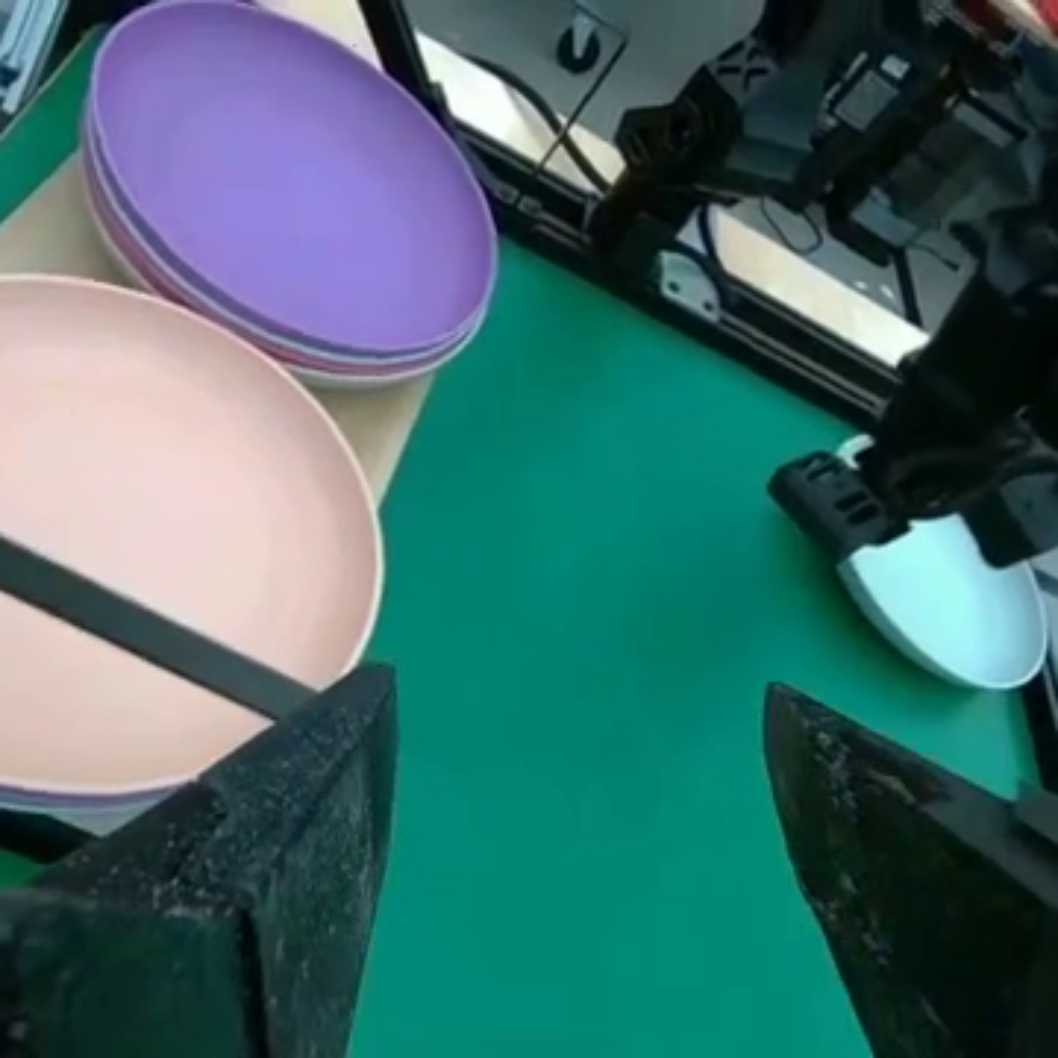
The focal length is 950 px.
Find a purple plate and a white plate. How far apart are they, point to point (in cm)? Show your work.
Purple plate: pixel (283, 166), depth: about 43.6 cm
White plate: pixel (956, 612), depth: about 64.0 cm
Gap across the image: about 47.0 cm
Depth gap = 64.0 - 43.6 = 20.4 cm
Total distance = sqrt(gap across the image^2 + depth gap^2) = sqrt(47.0^2 + 20.4^2) = 51.2 cm
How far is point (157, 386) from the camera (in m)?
0.354
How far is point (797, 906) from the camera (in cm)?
46.4
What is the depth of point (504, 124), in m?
0.685
